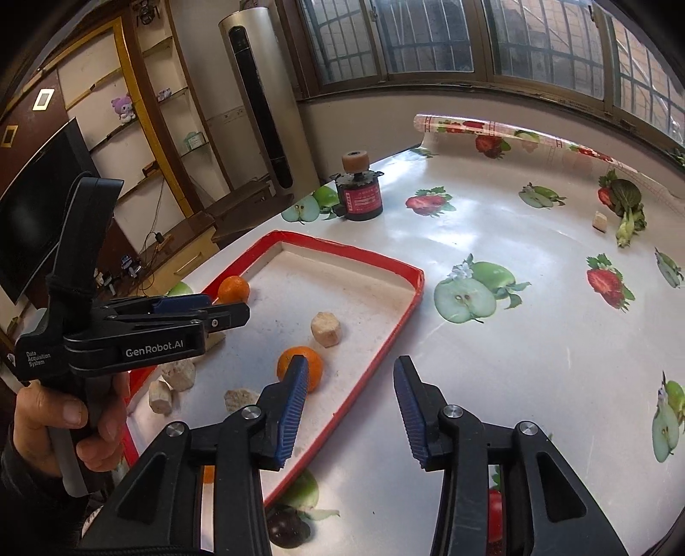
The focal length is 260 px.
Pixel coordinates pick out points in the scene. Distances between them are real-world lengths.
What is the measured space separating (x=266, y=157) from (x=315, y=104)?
0.54m

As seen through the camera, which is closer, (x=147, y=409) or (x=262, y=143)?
(x=147, y=409)

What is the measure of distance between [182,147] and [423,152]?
183.8 centimetres

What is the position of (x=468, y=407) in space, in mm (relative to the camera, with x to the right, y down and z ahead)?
(84, 80, 161)

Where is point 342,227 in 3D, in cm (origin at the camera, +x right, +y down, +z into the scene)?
(-0.9, -9.1, 34.8)

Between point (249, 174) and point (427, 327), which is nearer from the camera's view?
point (427, 327)

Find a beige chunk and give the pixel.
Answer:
(600, 221)

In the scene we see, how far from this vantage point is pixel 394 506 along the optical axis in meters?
0.12

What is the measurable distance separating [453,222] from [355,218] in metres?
0.13

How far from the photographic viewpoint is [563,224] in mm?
266

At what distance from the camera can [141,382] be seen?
213mm

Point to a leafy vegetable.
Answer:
[627, 205]

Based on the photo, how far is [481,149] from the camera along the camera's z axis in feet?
1.38

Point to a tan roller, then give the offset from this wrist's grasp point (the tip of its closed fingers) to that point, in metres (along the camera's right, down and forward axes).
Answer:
(355, 162), offset (0.006, -0.198, 0.164)

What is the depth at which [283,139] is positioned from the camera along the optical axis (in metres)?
1.58

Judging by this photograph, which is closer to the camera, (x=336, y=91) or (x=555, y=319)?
(x=555, y=319)

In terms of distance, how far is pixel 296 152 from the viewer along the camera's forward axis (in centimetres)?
170.9

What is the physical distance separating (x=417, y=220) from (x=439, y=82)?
123.4 centimetres

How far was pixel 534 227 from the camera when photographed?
0.27 metres

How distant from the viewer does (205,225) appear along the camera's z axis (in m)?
1.55
